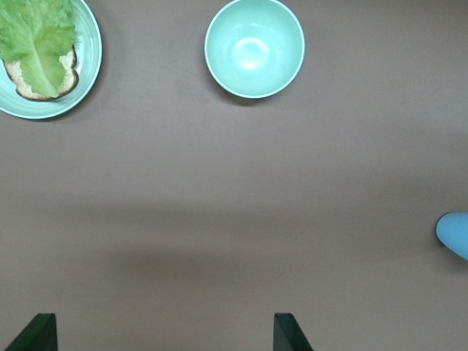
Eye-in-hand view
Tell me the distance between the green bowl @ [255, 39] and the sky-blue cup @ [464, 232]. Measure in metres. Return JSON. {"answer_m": 0.396}
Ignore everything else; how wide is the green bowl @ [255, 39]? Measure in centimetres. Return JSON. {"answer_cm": 13.5}
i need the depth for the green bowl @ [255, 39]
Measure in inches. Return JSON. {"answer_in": 21.1}
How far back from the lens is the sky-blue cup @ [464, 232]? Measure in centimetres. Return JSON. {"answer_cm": 50.0}
